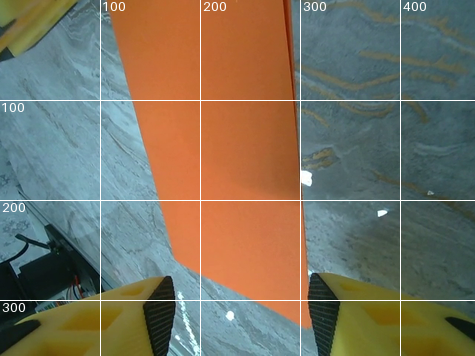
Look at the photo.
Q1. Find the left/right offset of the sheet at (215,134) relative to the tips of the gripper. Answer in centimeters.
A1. 1.0 cm left, more or less.

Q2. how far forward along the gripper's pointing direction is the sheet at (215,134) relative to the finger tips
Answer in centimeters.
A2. The sheet at (215,134): 4.7 cm.

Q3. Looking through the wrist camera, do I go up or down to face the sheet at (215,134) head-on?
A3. Direction: up.

